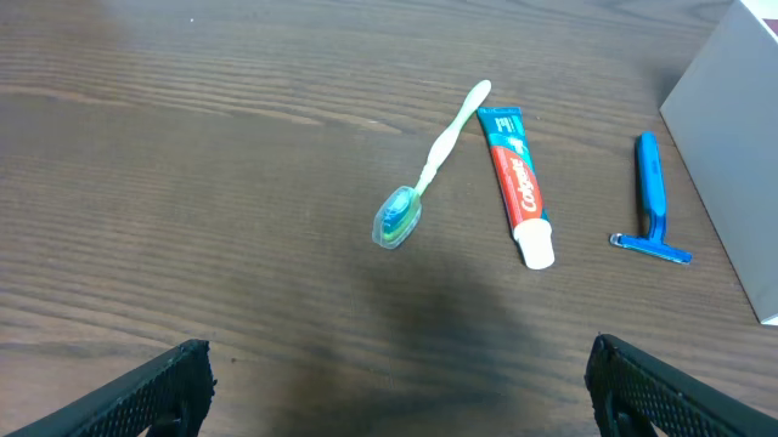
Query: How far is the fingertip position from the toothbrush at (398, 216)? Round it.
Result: Approx. 6 inches
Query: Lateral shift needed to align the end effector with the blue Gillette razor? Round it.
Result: 6 inches to the right
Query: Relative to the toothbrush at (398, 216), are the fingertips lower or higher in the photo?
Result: Lower
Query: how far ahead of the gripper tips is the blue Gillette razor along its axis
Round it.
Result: Approx. 5 inches
